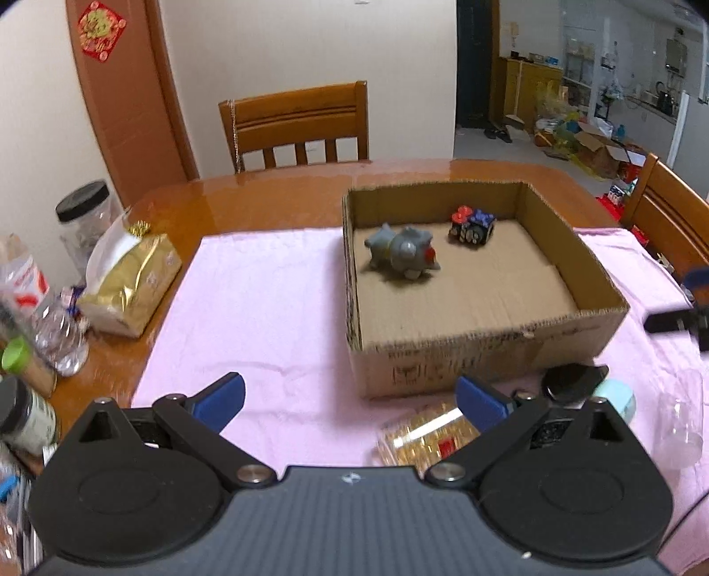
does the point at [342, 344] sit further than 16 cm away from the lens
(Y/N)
Y
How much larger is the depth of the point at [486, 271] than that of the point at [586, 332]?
12.6 cm
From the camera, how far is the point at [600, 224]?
43.5 cm
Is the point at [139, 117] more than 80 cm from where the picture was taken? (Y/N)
Y
